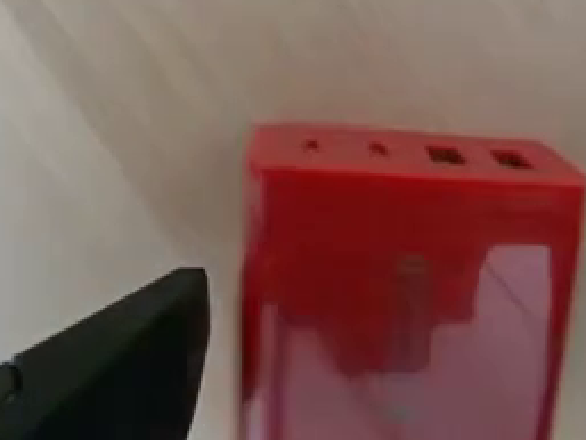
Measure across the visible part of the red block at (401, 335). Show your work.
True size ~ 4.2 cm
Opposite edges: (243, 327), (564, 345)
Size in the image = sqrt((564 - 243)**2 + (345 - 327)**2) = 322 px
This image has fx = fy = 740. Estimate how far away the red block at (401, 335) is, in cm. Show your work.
Depth = focal length * true size / size in the image = 740 * 4.2 / 322 = 9.7 cm
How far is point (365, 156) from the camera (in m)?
0.098
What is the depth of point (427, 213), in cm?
9.1
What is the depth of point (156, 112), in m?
0.116
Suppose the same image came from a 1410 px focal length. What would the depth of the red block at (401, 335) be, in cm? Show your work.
Depth = focal length * true size / size in the image = 1410 * 4.2 / 322 = 18.4 cm
